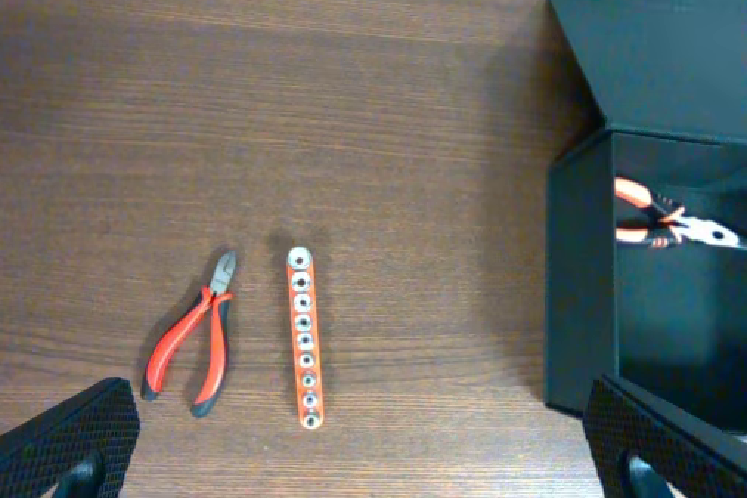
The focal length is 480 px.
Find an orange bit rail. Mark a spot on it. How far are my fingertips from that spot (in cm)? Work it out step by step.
Where the fingertips would meet: pixel (360, 402), depth: about 9.5 cm
Orange bit rail: pixel (301, 285), depth: about 33.3 cm
Ahead = object depth - fingertip depth = 33.3 - 9.5 = 23.8 cm
Right of the fingertips: about -4.3 cm
Down from the fingertips: about 0.3 cm
Straight-line distance = sqrt(ahead^2 + right^2 + down^2) = sqrt(23.8^2 + (-4.3)^2 + 0.3^2) = 24.2 cm
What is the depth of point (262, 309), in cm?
33.9
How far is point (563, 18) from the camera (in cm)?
39.8
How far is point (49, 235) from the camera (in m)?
0.34
